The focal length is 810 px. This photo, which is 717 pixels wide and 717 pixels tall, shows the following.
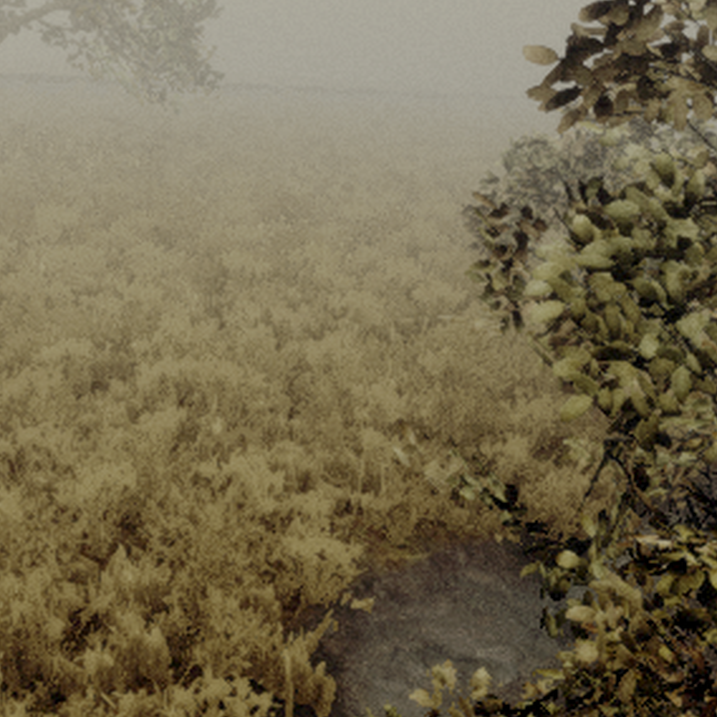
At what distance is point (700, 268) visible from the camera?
3647 millimetres

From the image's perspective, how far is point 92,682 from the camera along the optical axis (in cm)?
390

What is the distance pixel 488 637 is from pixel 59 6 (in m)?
18.0

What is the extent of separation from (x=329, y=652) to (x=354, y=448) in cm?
208

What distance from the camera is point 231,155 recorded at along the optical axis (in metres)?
19.0

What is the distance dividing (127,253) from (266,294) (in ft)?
7.86

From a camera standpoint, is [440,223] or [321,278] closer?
[321,278]

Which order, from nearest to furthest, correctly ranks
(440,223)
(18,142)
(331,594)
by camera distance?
(331,594)
(440,223)
(18,142)

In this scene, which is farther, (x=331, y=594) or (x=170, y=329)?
(x=170, y=329)

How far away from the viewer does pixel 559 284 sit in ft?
12.5

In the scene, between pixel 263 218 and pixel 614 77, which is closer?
pixel 614 77

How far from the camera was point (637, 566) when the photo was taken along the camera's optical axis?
6.95 feet

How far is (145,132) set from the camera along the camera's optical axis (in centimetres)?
2063

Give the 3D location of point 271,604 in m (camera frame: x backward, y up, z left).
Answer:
(-4.44, -1.36, 0.50)

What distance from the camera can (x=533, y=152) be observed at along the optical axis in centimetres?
1146

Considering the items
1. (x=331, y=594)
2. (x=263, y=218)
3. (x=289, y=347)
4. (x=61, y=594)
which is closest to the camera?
(x=61, y=594)

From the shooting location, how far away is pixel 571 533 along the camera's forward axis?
6.08 meters

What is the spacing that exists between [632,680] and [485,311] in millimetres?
3560

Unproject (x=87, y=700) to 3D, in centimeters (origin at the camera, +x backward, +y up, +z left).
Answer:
(-359, -158, 126)

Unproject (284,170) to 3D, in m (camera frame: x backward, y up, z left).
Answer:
(-18.89, 4.41, 1.85)

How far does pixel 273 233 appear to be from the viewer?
12324 mm

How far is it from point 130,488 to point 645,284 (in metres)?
3.27

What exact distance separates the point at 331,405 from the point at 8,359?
2.76 m
